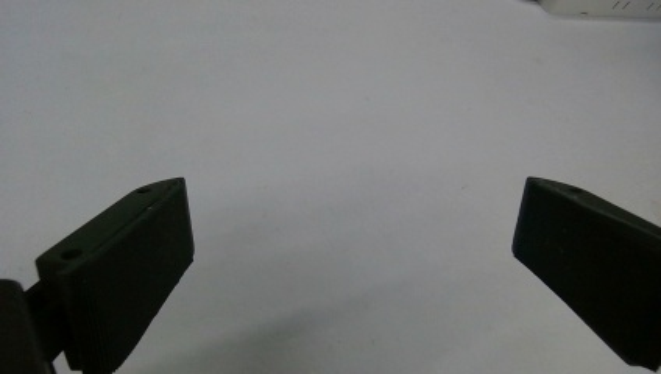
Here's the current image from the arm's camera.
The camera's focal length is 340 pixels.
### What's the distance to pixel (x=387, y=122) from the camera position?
About 8.2 inches

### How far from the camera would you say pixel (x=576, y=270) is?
About 3.0 inches

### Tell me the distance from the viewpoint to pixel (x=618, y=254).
About 2.7 inches

